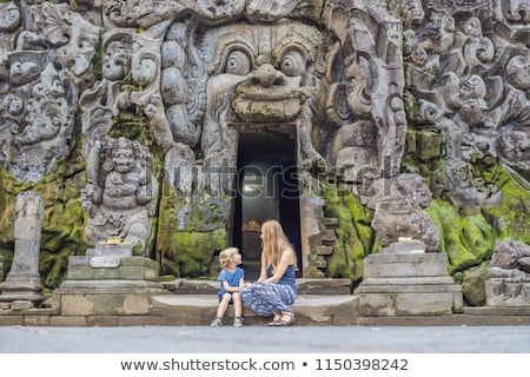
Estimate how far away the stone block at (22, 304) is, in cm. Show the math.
Edge pixels: (10, 305), (33, 305)
Real span ≈ 31.4 cm
Span in the image = 33 - 10 = 23 px
Focal length ≈ 650 px
Depth = focal length · real span / span in the image = 650 · 31.4 / 23 = 887.4 cm
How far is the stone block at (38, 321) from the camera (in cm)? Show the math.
Edge pixels: (23, 320), (49, 320)
Real span ≈ 32.2 cm
Span in the image = 49 - 23 = 26 px
Depth = focal length · real span / span in the image = 650 · 32.2 / 26 = 805.0 cm
